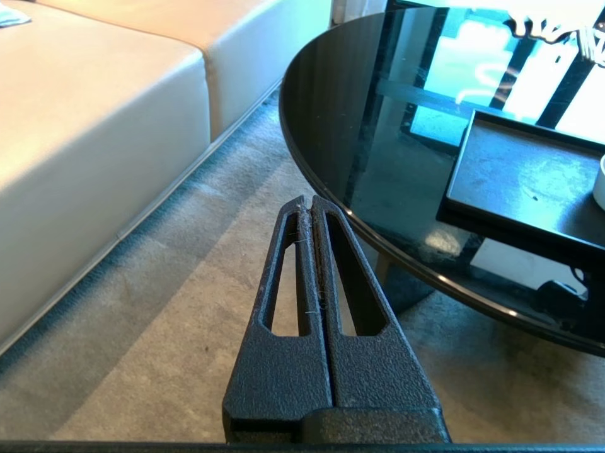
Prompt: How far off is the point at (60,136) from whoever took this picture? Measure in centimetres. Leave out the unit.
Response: 63

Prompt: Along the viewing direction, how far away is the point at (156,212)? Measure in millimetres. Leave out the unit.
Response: 1119

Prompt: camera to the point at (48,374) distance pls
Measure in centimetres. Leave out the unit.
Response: 77

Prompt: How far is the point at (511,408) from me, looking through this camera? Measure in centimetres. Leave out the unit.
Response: 81

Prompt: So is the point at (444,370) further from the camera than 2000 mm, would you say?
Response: no

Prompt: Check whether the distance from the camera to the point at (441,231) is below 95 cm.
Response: yes

